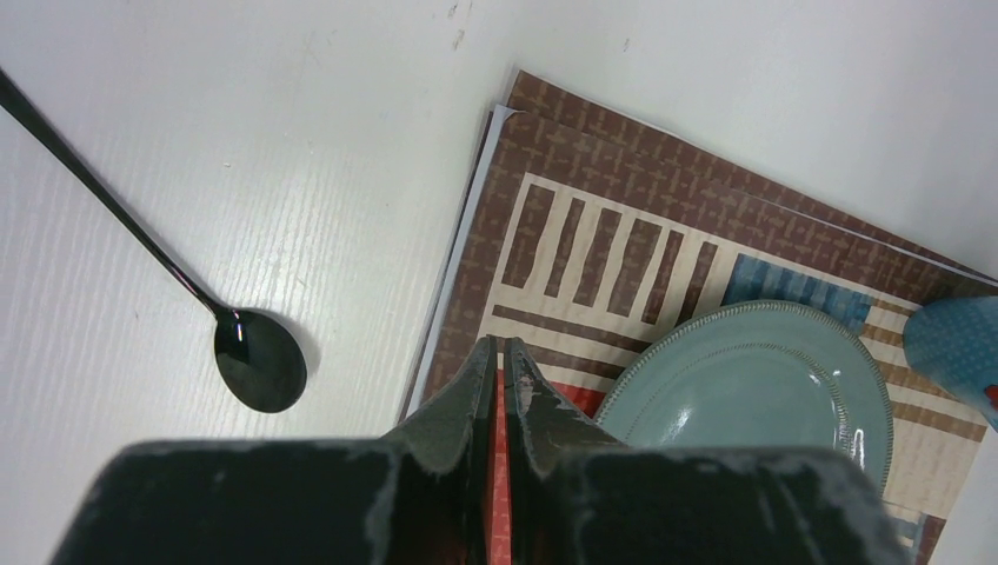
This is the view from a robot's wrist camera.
To move the plate at (760,377) toward the middle of the image, do I slide it right or left? Answer in JSON. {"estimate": "left"}
To push the plate at (760,377) off the farther of the photo's left and right edges, which side of it do I poke, right or left? Answer in JSON. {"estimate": "right"}
